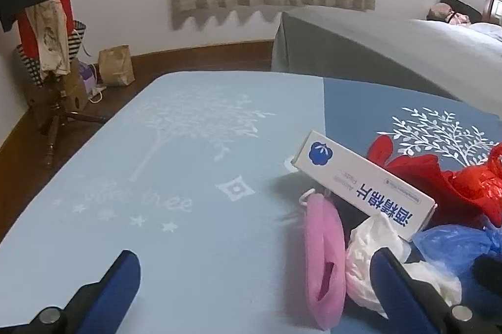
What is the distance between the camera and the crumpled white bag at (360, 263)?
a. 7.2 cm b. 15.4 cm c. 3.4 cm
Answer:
b
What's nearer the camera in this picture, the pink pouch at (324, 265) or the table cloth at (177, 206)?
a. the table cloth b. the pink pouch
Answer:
b
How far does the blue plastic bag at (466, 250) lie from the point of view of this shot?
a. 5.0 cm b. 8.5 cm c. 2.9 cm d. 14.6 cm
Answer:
d
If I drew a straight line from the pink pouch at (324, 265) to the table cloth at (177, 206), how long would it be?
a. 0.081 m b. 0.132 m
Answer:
b
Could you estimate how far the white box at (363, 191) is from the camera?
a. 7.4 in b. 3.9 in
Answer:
a
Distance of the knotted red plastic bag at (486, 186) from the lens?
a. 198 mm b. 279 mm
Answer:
a
